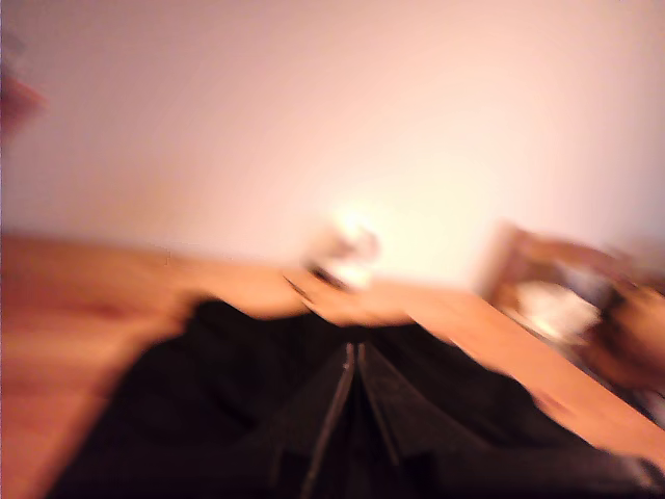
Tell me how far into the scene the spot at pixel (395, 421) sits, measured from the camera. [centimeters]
Around 8.8 cm.
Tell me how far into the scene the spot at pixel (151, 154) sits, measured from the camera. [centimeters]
Around 70.7 cm.
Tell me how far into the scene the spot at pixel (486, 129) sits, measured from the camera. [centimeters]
Around 88.1 cm.
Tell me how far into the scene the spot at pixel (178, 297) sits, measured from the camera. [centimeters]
Around 63.5 cm.
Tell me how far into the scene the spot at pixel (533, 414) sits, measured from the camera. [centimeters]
Around 57.7 cm.
